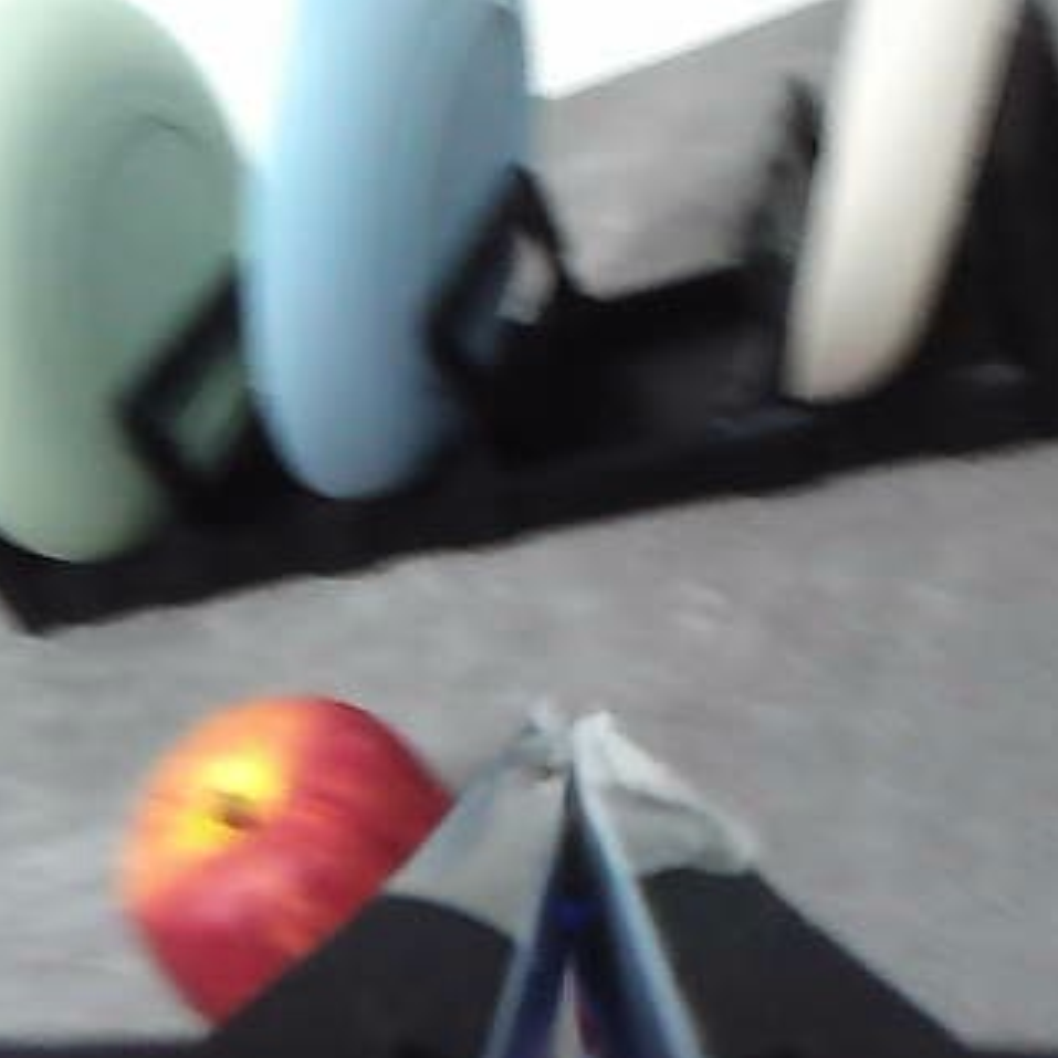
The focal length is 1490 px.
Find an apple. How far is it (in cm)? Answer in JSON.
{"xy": [286, 804], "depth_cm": 30.5}
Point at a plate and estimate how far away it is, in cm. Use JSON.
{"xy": [71, 207], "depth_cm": 47.2}
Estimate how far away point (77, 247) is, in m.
0.479
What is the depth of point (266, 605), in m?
0.510
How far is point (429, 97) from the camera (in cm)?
39.6
